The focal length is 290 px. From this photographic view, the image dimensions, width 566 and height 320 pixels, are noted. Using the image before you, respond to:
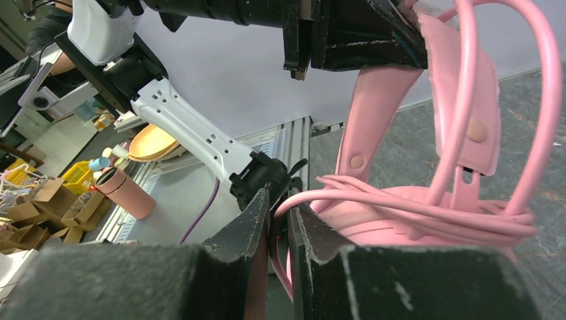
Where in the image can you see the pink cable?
(414, 215)

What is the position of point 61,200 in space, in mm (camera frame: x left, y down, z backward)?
(1783, 320, -2317)

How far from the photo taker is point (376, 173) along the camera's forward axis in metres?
0.516

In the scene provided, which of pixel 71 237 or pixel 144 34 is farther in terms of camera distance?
pixel 71 237

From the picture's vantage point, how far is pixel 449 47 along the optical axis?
143 millimetres

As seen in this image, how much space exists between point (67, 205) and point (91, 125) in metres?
2.602

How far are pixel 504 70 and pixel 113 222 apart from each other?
1007 mm

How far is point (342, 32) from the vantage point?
0.187 m

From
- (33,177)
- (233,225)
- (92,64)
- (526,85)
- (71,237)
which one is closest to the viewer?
(233,225)

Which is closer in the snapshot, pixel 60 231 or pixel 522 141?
pixel 522 141

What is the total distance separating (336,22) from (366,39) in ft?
0.081

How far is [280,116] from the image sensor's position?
2.454 ft

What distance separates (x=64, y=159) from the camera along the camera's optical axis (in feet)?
12.771

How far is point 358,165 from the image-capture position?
241 millimetres

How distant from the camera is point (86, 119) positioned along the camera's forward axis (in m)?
4.226

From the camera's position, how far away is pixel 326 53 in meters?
0.198

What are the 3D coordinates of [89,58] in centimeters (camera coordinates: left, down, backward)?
(25.3, -13.5, -37.5)

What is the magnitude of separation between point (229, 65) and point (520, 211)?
0.638m
